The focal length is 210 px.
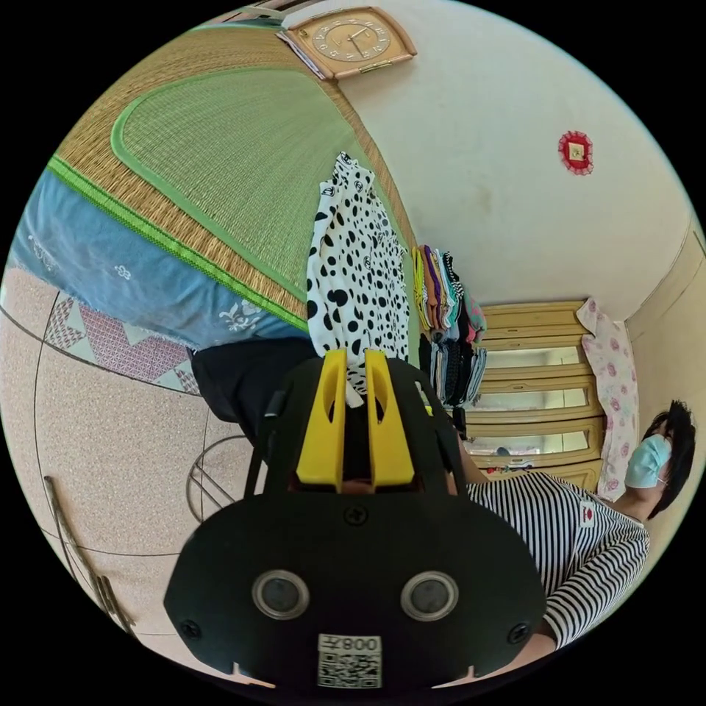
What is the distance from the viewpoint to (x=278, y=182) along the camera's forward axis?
0.215 m

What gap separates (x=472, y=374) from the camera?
1.115 m

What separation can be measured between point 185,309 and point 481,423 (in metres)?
1.728

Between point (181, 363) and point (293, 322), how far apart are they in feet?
1.719

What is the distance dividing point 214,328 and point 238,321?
0.138ft

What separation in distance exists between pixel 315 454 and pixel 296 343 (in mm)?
230

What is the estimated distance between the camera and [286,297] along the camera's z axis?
0.772ft

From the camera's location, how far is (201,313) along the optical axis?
0.625ft

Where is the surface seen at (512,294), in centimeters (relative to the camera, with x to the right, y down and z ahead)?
(132.2, -55.4, 139.6)

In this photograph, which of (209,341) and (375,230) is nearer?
(209,341)

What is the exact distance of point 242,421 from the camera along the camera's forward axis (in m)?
0.261

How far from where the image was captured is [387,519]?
4.6cm

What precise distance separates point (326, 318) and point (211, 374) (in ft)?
0.646

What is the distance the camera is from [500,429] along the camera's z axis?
4.206 ft

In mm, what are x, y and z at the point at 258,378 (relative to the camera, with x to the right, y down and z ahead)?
(-129, 24, 256)

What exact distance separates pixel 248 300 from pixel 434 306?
85.8cm

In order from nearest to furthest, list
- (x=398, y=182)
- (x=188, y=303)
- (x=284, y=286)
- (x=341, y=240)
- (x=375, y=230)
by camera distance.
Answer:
(x=188, y=303), (x=284, y=286), (x=341, y=240), (x=375, y=230), (x=398, y=182)

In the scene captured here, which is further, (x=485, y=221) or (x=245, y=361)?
(x=485, y=221)

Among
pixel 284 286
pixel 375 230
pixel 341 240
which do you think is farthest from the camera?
pixel 375 230

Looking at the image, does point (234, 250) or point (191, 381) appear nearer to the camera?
point (234, 250)

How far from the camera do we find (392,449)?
6.9cm

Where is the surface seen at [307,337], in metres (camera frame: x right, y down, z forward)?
(-0.068, -0.032, 0.281)

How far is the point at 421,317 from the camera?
3.268 feet
